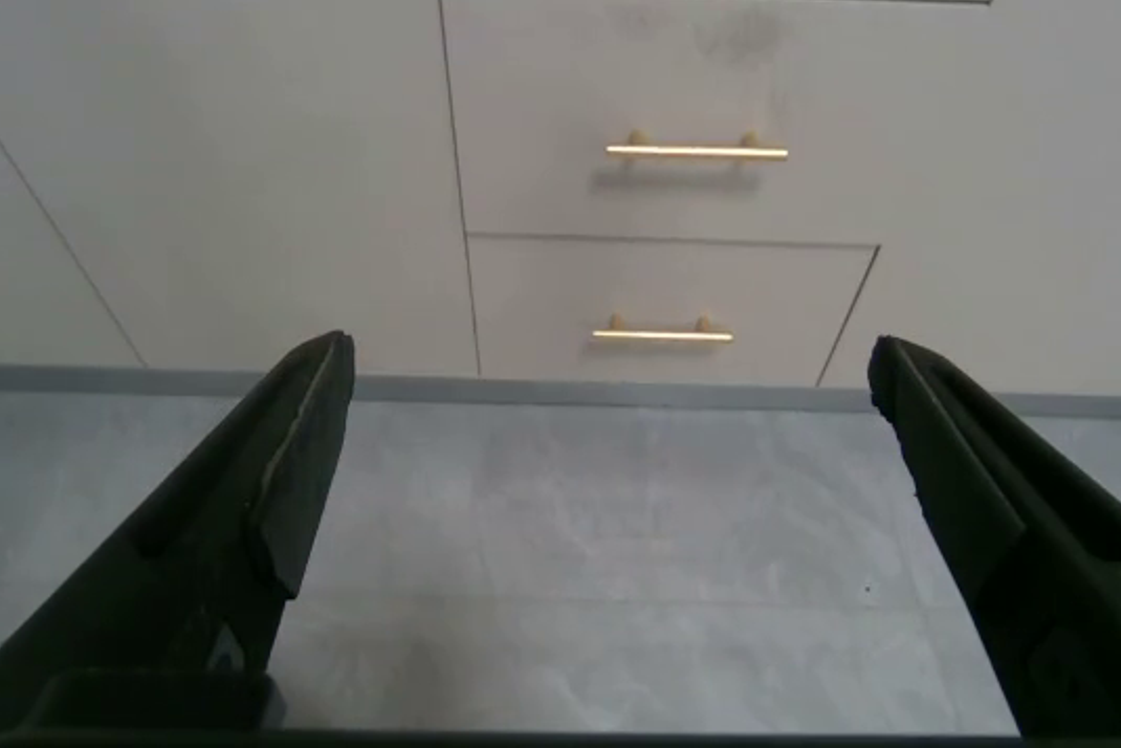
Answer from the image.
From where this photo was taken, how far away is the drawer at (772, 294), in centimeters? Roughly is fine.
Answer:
70 cm
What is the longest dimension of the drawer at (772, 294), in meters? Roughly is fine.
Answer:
0.39 m
